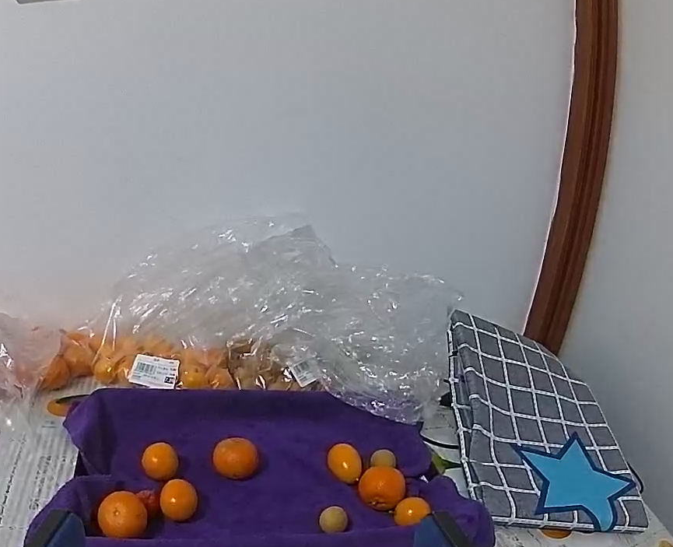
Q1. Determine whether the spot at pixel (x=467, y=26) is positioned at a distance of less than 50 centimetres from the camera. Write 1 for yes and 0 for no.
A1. 0

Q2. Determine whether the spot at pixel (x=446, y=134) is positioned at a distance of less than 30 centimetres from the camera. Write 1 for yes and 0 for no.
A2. 0

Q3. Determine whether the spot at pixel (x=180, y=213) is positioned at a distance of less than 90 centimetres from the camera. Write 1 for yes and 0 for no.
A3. 1

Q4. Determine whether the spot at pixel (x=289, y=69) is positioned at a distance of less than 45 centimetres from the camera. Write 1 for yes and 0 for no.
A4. 0

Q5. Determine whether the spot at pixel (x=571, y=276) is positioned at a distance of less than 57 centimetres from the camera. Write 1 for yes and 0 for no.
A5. 0

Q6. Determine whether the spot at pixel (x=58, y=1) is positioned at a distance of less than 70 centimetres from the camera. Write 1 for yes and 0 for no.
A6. 1

